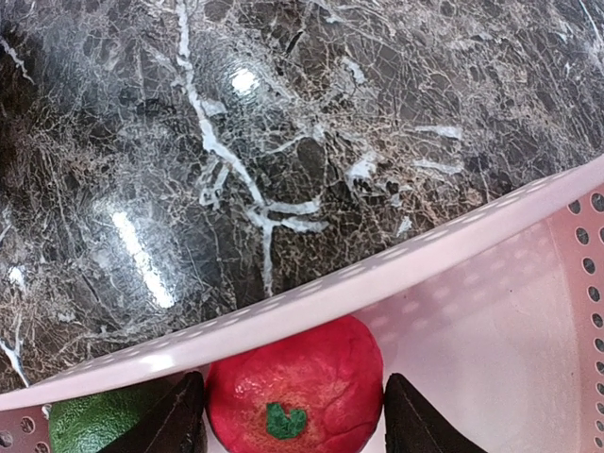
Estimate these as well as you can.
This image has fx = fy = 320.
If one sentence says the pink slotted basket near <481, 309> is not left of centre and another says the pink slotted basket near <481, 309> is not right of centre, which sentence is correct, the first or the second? The first.
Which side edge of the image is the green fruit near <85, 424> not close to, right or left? Right.
